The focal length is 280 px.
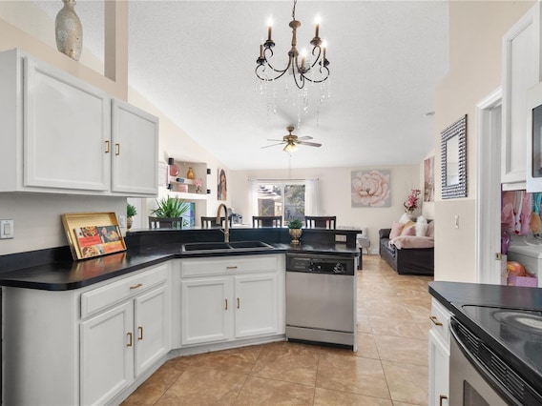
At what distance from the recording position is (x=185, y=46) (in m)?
3.22

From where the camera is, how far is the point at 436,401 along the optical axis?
1.37 m

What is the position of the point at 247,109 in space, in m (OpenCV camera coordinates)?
(-0.39, -1.52, 4.55)

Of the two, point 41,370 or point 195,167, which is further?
point 195,167

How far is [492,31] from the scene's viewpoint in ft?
6.49

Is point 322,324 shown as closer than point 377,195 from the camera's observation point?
Yes

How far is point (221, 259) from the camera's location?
93.0 inches

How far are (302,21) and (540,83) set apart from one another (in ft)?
7.85

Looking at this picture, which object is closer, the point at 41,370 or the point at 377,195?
the point at 41,370

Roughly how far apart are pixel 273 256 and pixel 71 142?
1723 mm

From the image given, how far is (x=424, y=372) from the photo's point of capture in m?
2.16

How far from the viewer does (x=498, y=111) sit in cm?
206

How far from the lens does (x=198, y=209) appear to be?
20.8 feet

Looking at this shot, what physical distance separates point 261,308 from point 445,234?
6.11ft

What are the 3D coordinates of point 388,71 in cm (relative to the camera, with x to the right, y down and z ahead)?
(142, -160, 349)

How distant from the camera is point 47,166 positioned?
1.52 m

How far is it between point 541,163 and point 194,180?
18.6ft

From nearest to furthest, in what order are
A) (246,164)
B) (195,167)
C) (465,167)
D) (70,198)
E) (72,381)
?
(72,381)
(70,198)
(465,167)
(195,167)
(246,164)

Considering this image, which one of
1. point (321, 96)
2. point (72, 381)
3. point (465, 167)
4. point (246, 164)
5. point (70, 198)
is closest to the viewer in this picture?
point (72, 381)

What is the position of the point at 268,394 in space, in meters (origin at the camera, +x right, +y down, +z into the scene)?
(-0.02, 1.26, 1.87)

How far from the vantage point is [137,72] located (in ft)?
12.0

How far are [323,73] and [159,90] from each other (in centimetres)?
232

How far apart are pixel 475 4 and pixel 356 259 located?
2177 mm
